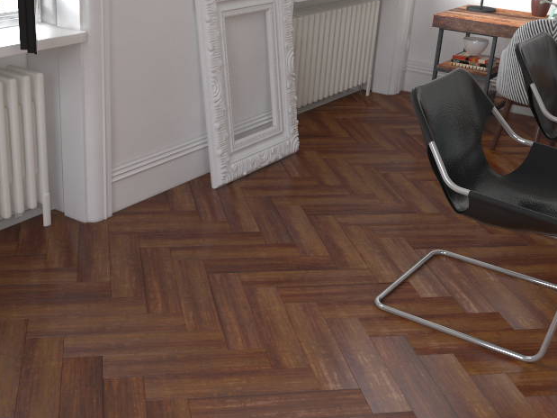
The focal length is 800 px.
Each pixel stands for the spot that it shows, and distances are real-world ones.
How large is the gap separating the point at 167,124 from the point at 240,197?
1.74 ft

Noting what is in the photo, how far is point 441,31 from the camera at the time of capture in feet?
17.8

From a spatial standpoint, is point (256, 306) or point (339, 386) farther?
point (256, 306)

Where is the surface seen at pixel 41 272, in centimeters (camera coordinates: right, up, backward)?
(-98, -26, -325)

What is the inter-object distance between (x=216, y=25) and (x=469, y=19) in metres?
1.98

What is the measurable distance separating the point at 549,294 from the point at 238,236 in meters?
1.36

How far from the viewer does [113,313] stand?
9.83ft

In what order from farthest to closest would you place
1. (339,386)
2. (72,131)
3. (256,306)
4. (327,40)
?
(327,40) → (72,131) → (256,306) → (339,386)

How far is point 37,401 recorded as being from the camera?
2.47 metres

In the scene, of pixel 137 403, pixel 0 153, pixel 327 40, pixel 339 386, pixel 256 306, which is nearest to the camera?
pixel 137 403

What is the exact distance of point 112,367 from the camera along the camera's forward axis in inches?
105

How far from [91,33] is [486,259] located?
202cm

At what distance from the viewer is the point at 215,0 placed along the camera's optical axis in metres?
4.00

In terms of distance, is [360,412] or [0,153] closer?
[360,412]

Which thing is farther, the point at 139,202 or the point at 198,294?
the point at 139,202

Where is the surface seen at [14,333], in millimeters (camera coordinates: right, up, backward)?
(-946, -448, -2813)

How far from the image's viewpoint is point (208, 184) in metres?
4.29

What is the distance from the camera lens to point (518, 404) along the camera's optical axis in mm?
2670

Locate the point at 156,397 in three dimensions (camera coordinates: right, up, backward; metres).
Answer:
(-0.39, -0.60, -2.54)

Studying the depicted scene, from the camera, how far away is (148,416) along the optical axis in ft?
8.04

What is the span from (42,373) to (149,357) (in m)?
0.37

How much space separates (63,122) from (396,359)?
1836 mm

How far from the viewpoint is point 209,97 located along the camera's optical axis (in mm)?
4086
